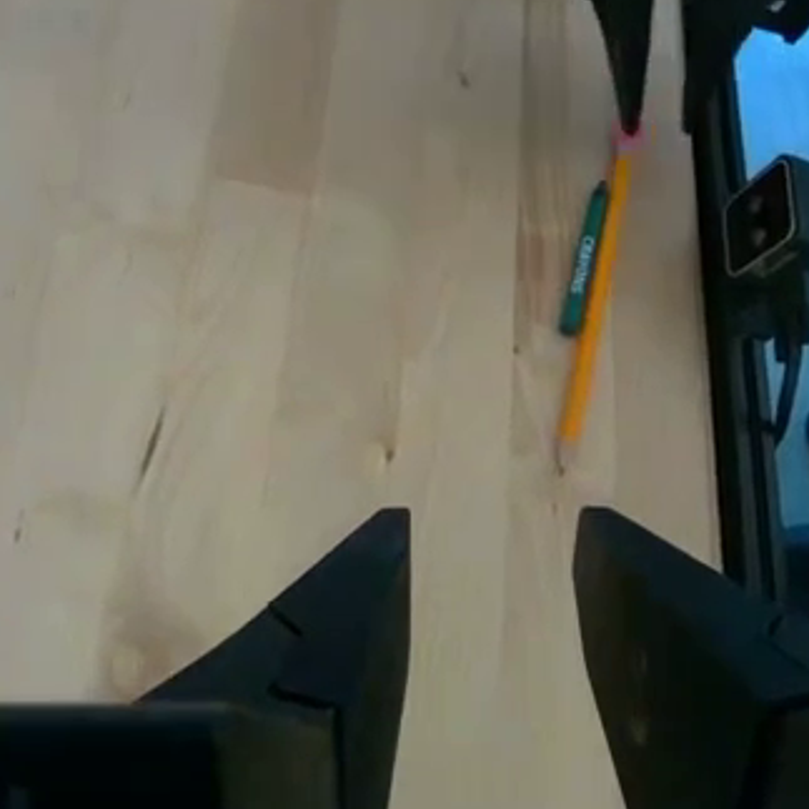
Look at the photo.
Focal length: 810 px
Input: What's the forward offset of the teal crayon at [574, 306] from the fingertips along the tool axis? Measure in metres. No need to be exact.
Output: 0.26 metres.
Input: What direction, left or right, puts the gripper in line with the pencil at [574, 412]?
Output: Right.
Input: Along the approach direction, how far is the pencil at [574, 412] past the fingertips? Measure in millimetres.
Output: 228 millimetres.
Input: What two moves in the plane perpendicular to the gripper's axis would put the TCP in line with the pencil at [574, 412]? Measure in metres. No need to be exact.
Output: 0.06 metres to the right, then 0.06 metres down.
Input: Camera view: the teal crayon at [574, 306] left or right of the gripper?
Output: Right.
